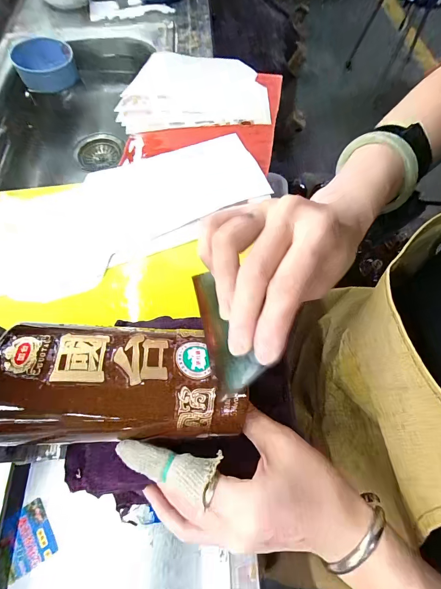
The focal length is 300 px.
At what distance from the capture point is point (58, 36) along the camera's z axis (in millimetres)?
634

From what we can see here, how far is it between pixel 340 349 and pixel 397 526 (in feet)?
0.522

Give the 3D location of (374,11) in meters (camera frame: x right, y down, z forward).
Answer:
(0.915, -1.678, 1.816)

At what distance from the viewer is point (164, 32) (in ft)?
2.019

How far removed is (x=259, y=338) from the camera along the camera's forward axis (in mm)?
170

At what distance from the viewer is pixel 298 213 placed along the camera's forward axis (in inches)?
7.07

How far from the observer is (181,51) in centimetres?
58.9

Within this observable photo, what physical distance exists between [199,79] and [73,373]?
28.09 inches

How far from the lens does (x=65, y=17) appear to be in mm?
709

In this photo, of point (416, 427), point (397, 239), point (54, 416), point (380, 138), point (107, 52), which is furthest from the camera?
point (107, 52)

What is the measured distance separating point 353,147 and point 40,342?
309 mm

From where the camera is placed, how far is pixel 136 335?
21.0 centimetres

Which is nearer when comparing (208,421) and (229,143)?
(208,421)

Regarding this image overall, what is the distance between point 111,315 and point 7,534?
0.208 m

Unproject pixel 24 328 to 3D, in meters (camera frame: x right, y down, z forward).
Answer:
(-0.136, 0.024, 0.211)

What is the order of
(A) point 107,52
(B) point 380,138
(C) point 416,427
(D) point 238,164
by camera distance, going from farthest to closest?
(A) point 107,52 > (D) point 238,164 > (B) point 380,138 > (C) point 416,427

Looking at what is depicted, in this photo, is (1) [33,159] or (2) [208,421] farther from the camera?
(1) [33,159]

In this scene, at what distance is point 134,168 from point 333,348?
1.187 ft

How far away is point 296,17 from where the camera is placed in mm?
2120

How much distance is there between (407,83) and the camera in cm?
217.7

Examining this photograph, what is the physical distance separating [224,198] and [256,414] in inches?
13.37

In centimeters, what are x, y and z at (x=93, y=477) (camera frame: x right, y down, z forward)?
(-10.7, 15.3, 25.2)

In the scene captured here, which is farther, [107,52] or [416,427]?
[107,52]
